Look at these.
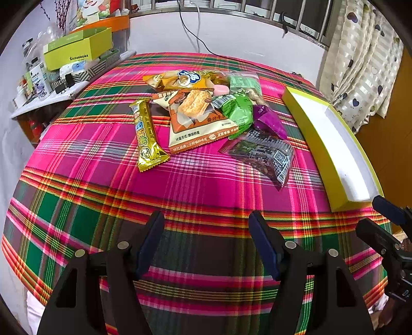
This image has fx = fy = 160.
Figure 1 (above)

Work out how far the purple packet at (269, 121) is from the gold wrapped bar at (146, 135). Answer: Just about 6.3 inches.
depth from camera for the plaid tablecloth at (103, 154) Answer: About 6.9 inches.
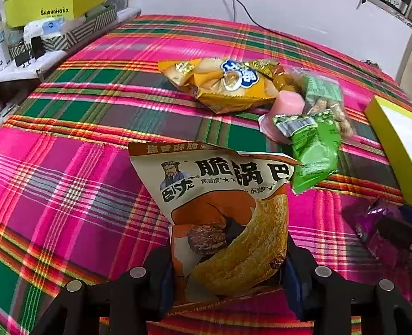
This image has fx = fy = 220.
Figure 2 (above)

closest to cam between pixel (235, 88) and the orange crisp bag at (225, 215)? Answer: The orange crisp bag at (225, 215), by the look of it.
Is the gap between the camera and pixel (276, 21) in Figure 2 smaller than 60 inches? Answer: yes
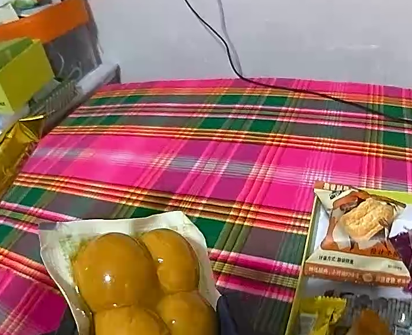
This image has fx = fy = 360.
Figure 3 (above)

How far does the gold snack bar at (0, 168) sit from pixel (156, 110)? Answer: 17.5 inches
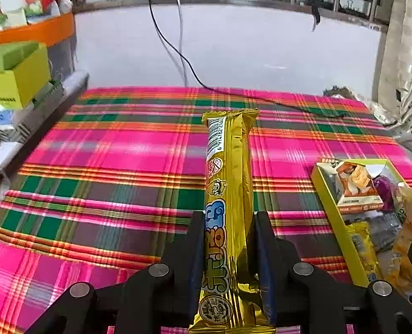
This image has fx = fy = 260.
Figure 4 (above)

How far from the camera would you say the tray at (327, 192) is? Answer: Somewhere near 12.8 inches.
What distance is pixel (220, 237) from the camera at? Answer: Roughly 4.1 inches from the viewpoint.
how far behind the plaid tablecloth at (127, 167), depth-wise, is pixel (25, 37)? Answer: Pixel (25, 37) is 3.5 inches farther back.
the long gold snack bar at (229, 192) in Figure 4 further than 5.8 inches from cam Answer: no
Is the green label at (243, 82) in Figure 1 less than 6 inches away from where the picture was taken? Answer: no
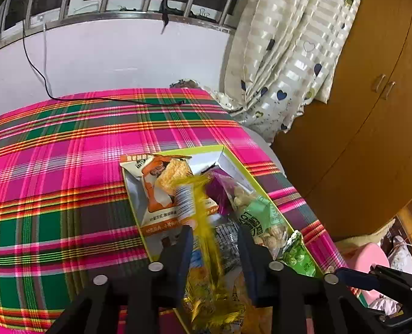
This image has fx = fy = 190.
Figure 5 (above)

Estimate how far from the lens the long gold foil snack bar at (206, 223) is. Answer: It's about 5.6 inches away.
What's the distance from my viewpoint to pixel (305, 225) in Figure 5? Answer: Its depth is about 9.8 inches.
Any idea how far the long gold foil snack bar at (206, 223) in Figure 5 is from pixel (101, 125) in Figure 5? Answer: Roughly 10.8 inches.
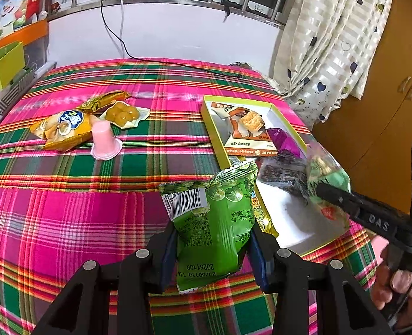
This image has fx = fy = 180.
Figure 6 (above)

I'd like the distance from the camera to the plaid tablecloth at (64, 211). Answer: Maybe 6.3 inches.
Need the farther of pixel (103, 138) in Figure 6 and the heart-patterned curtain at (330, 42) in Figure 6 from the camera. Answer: The farther one is the heart-patterned curtain at (330, 42) in Figure 6.
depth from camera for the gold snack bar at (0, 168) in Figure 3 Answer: It's 7.0 inches away.
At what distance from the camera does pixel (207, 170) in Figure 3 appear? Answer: Roughly 17.5 inches from the viewpoint.
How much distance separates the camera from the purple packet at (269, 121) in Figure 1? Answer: 7.7 inches from the camera.
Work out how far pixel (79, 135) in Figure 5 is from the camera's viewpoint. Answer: Depth: 10.5 inches.
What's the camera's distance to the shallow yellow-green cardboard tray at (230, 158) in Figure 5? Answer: It's about 10.6 inches away.
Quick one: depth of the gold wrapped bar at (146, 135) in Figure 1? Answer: I'd say 6.7 inches.
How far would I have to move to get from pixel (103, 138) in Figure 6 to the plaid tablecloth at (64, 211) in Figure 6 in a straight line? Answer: They're about 4.0 inches apart.
